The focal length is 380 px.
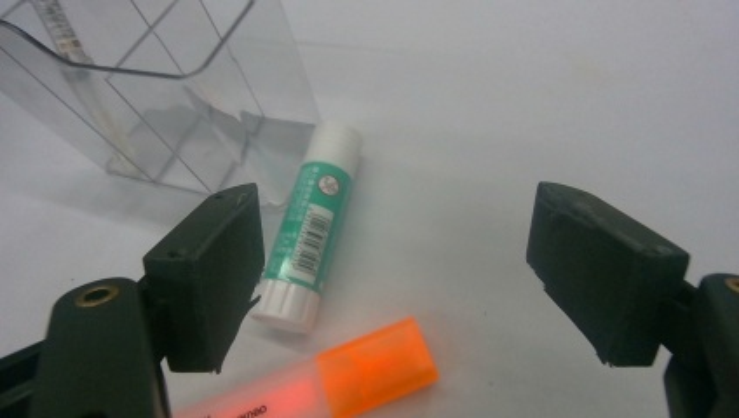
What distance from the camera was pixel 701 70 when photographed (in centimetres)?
20.1

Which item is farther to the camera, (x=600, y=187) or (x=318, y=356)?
(x=600, y=187)

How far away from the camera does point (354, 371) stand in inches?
5.22

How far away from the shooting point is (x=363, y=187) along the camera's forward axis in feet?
0.629

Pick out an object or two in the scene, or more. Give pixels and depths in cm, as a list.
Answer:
- glue stick (311,229): 15.6 cm
- highlighter (349,373): 13.2 cm
- organiser (164,96): 12.8 cm

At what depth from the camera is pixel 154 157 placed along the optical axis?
7.28 inches

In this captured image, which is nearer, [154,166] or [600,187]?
[600,187]

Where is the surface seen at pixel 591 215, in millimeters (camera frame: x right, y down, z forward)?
(47, 1, 80)

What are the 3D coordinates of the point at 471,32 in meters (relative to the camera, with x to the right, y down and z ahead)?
(0.066, -0.113, 0.242)

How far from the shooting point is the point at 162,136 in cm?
15.9

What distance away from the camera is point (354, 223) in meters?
0.181

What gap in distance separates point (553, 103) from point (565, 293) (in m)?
0.149

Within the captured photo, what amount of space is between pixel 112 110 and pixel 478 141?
16.6 centimetres

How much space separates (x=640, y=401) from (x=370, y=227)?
120mm

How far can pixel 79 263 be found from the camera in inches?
7.61

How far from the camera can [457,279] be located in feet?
0.527

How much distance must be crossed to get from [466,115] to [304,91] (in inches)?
3.45

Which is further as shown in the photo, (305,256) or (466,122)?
(466,122)
